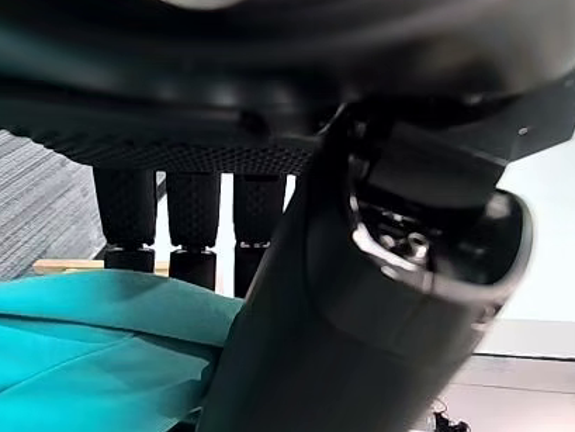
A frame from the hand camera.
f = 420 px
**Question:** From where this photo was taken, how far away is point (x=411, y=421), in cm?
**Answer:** Roughly 7.0 cm from the viewpoint.

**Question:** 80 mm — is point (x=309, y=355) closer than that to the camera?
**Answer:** Yes

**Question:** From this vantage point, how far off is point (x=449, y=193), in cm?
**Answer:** 6.9 cm or so.

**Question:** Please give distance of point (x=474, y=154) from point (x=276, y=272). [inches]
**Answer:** It's about 1.3 in.

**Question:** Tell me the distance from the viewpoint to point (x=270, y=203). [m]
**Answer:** It's 0.125 m away.

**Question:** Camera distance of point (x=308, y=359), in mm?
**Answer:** The depth is 65 mm.

